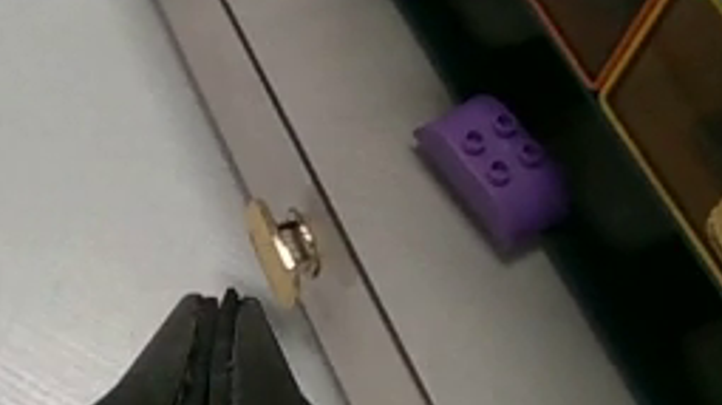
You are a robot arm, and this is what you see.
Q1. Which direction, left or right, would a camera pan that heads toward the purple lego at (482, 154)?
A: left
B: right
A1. B

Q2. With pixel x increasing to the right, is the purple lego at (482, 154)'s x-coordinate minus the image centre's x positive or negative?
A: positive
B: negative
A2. A

